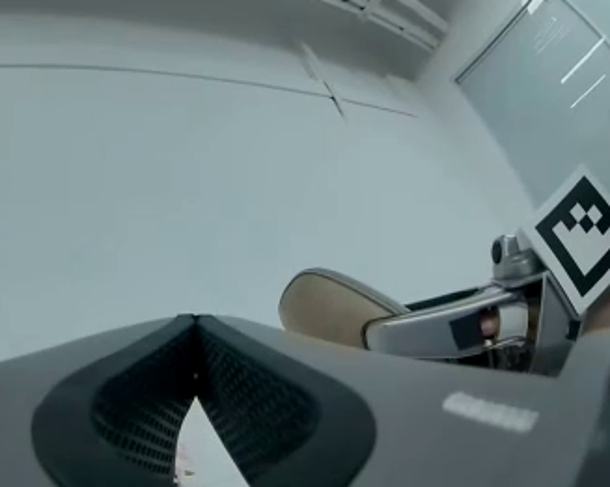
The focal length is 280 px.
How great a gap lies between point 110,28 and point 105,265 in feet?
3.690

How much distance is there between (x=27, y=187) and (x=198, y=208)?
502 millimetres

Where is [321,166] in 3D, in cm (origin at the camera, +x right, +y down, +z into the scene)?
(7.6, -30.4, 115.3)

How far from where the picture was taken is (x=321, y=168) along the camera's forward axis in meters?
1.150

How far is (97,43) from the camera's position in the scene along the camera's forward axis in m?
0.754

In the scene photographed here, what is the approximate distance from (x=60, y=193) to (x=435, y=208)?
1678 mm

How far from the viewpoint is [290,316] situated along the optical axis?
10.96 inches

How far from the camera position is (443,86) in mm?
2122

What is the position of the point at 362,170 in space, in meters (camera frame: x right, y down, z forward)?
(0.269, -0.317, 1.305)

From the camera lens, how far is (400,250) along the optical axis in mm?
1249

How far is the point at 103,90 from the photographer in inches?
27.24

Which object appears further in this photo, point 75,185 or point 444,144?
point 444,144

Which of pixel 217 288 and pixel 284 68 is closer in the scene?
pixel 217 288

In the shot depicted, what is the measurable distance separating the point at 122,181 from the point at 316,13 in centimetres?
219.5

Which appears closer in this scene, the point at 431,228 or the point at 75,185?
the point at 75,185

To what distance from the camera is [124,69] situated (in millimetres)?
763

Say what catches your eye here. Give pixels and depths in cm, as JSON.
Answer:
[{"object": "case", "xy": [336, 306], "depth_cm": 25.6}]

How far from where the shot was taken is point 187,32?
3.538ft
